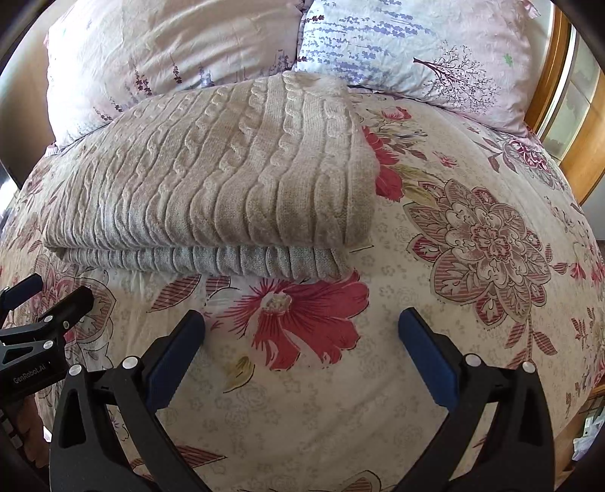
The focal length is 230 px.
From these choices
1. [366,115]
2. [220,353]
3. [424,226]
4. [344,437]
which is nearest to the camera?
[344,437]

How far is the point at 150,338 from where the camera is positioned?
9.7 cm

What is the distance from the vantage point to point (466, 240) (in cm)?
12.9

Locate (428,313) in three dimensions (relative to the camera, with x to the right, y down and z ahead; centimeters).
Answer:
(6.7, 3.6, 10.6)

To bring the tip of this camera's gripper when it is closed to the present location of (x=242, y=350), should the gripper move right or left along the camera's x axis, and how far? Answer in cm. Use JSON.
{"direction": "left", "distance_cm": 2.8}

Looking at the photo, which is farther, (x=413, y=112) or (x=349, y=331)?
(x=413, y=112)

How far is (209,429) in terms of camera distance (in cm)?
7.5

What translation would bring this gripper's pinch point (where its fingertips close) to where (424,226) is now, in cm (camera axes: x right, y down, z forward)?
(7.7, -4.8, 0.6)

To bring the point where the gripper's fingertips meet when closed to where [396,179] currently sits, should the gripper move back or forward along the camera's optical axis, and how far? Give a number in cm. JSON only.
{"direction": "forward", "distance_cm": 2.8}

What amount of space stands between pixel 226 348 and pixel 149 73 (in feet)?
1.066

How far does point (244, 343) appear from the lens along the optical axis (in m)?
0.100

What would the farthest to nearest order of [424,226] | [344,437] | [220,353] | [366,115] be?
[366,115]
[424,226]
[220,353]
[344,437]

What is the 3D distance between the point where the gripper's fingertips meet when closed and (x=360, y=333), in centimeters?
3.8

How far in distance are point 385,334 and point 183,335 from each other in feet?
0.296

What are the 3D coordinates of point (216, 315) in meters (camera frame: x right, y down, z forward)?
(-0.043, 0.035, 0.107)

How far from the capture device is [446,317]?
104 millimetres

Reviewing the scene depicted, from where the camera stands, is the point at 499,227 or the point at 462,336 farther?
the point at 499,227

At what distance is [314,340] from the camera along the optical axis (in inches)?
3.98

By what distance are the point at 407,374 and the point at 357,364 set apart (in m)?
0.026

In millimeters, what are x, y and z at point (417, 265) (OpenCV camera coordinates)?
(65, 12, 121)

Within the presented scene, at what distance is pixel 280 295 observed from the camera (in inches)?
4.45

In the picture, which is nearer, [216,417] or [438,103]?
[216,417]

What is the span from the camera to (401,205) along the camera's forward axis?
5.66 inches

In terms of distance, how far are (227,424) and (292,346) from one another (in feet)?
0.163

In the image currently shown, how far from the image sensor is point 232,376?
0.091 meters

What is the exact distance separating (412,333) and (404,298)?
0.027 m
